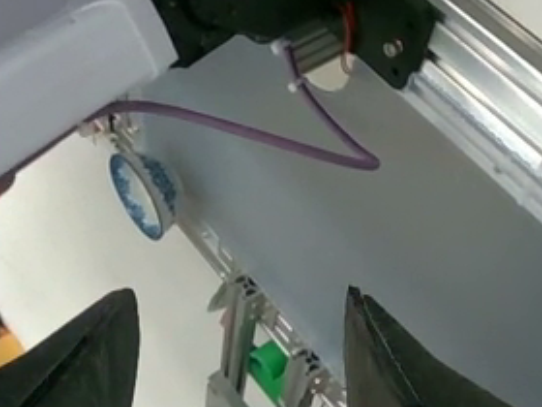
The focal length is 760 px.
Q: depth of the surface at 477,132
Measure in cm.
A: The depth is 48.8 cm.
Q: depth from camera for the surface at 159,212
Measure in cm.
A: About 92.3 cm.
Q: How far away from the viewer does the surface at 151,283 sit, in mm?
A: Depth: 1295 mm.
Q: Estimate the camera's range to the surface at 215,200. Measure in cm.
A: Somewhere near 89.5 cm.
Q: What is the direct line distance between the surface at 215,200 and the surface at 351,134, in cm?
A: That's roughly 32.1 cm.
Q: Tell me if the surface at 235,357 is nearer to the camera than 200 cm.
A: yes
